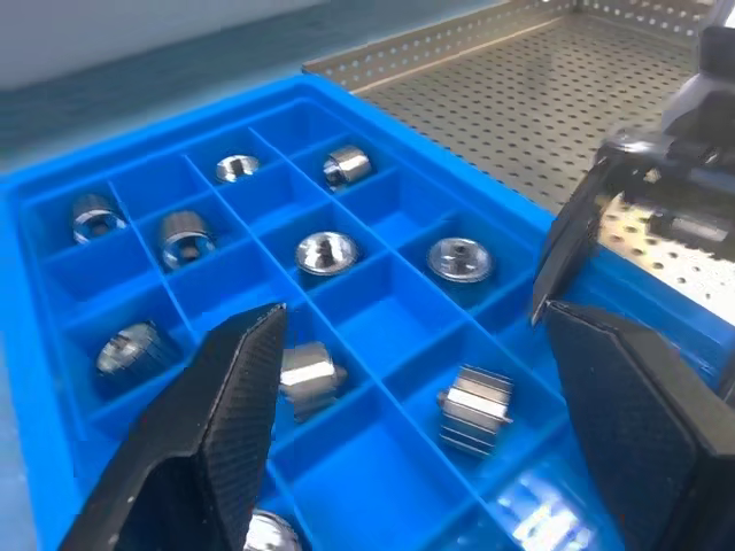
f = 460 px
### The spot at <510, 313> is it farther from camera than the roller at pixel <308, 374>?
Yes.

### What's the depth to the spot at <219, 263>, in cm? Roughly is fine. Don't use digits.
Twenty-five centimetres.

### Is it the case that the spot at <431, 30> lies farther from the camera than the spot at <668, 361>?
Yes.

### How far is it from the roller at pixel <308, 374> over to the spot at <219, 263>, in cm? Roughly is fine. Don't use digits.
Nine centimetres.

### Quick one: the spot at <210, 133> or the spot at <531, 48>, which is farther out from the camera?
The spot at <531, 48>.

